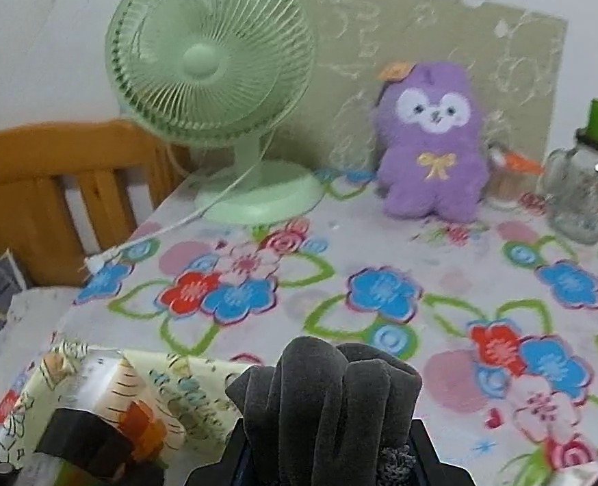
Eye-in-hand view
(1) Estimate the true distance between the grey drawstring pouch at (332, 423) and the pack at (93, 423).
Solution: 8 cm.
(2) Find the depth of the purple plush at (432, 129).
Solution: 49 cm.
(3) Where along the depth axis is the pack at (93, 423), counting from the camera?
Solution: 12 cm.
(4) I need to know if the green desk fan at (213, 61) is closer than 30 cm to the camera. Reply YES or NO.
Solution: NO.
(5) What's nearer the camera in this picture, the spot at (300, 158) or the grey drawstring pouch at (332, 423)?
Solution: The grey drawstring pouch at (332, 423).
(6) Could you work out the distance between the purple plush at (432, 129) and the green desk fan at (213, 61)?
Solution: 27 cm.
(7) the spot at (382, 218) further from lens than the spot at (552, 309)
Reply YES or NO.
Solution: YES.
